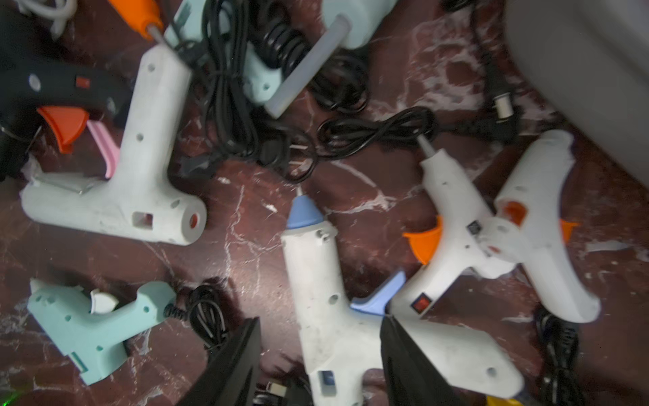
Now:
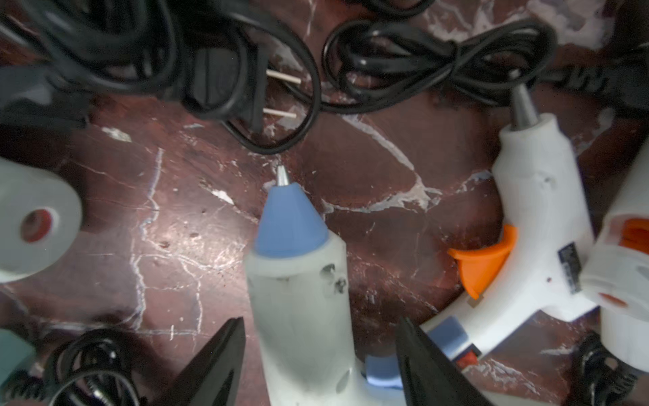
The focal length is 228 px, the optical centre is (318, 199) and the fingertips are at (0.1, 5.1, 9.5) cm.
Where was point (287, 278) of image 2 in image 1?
[300, 235]
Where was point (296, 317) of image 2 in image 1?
[305, 256]
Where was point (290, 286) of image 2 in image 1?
[301, 239]
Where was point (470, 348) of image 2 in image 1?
[422, 296]
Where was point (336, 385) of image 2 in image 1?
[329, 298]
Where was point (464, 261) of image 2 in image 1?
[411, 238]
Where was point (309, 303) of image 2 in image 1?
[310, 248]
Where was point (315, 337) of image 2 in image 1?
[314, 267]
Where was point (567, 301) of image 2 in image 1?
[485, 262]
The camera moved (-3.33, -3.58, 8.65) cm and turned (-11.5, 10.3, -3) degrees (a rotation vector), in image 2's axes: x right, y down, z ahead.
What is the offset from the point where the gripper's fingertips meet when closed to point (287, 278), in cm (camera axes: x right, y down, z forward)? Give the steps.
Match in image 1: (300, 235)
Lens distortion: small
Without the rotation = (300, 235) rotated by (11.5, -10.3, 3) degrees = (257, 187)
Shift in y = 187 - 278 = -91 px
Pixels from centre = 187 - 199 = -12 px
Depth = (focal length * move down - pixels from centre * move ahead) / shift = (228 * (-3.58) - (-12) * 8.65) / (-91) = (-816.24 - (-103.8)) / (-91) = -712.44 / (-91) = 7.8 cm
Right of the camera ~ -1.1 cm
Down from the camera ~ 2.5 cm
Offset = (right, down, depth) - fingertips = (-1.1, 2.5, 7.8) - (0.1, 5.1, 9.5) = (-1.2, -2.6, -1.7) cm
Would closing now pinch that exact spot? no
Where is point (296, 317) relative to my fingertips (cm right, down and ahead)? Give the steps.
Match in image 1: (305, 256)
Lens distortion: small
Without the rotation = (305, 256) rotated by (11.5, -10.3, 3) degrees = (262, 208)
Shift in y = 208 - 317 = -109 px
Pixels from centre = 208 - 199 = 9 px
Depth = (focal length * move down - pixels from centre * move ahead) / shift = (228 * (-3.58) - 9 * 8.65) / (-109) = (-816.24 - 77.85) / (-109) = -894.09 / (-109) = 8.2 cm
Right of the camera ~ -0.8 cm
Down from the camera ~ 4.0 cm
Offset = (right, down, depth) - fingertips = (-0.8, 4.0, 8.2) - (0.1, 5.1, 9.5) = (-0.9, -1.1, -1.3) cm
Would closing now pinch that exact spot? maybe
